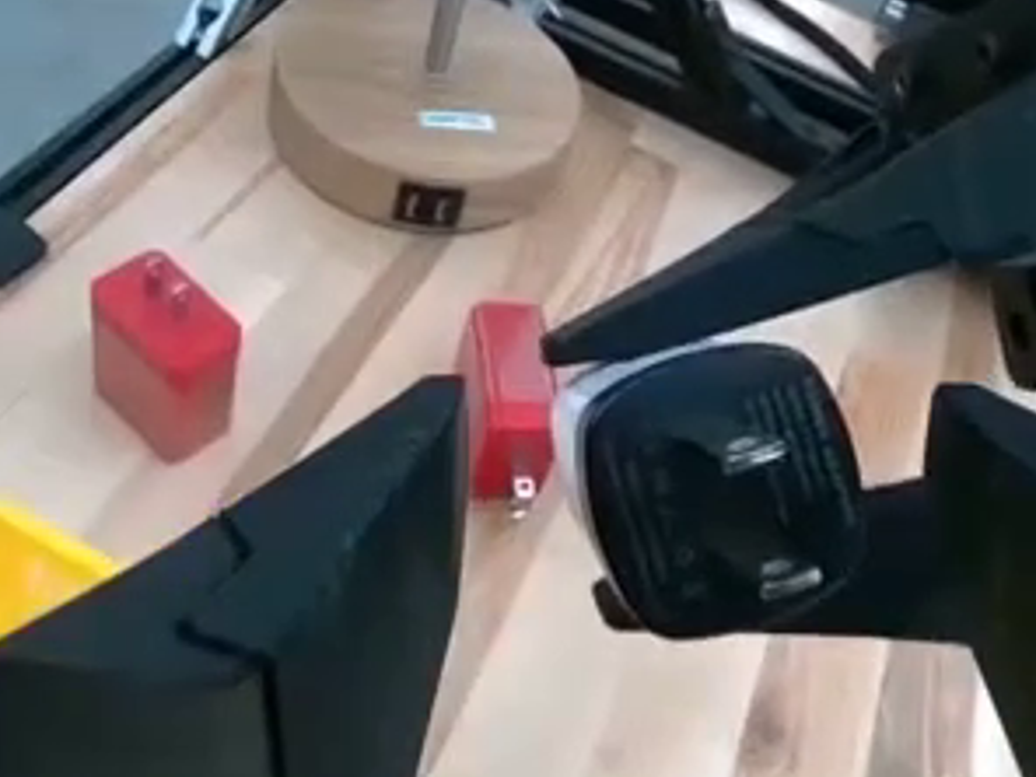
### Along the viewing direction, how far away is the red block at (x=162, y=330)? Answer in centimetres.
It's 36 centimetres away.

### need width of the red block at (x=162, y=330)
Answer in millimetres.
Roughly 65 millimetres.

